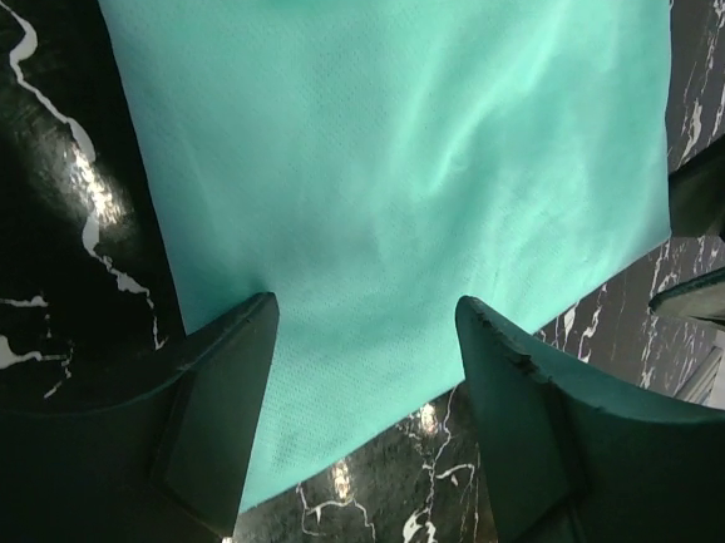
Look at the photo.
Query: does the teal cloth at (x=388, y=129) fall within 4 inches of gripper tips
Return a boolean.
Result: true
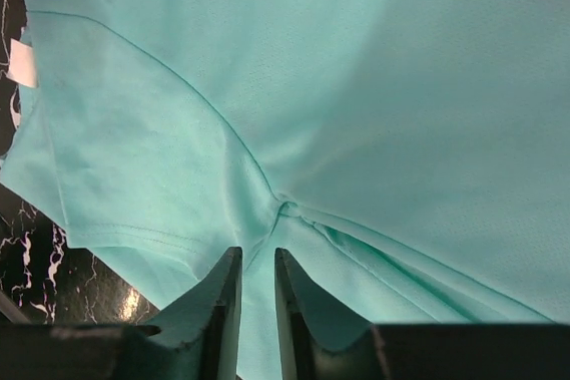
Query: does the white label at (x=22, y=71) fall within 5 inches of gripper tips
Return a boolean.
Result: false
